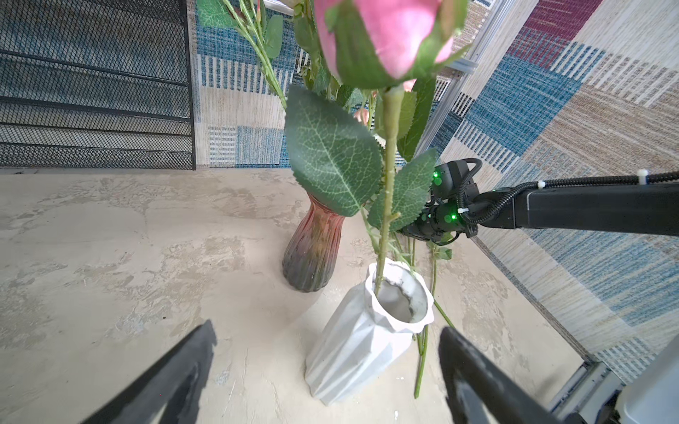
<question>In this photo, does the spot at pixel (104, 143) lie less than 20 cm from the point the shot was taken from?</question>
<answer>Nope.</answer>
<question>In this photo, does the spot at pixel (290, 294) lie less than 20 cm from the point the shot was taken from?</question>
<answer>Nope.</answer>
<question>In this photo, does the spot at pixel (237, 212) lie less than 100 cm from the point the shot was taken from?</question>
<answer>Yep.</answer>
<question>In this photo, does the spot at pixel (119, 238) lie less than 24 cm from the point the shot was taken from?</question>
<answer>Nope.</answer>
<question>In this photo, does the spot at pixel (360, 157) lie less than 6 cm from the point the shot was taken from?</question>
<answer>Nope.</answer>
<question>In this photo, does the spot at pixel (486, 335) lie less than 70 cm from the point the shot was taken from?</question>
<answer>Yep.</answer>
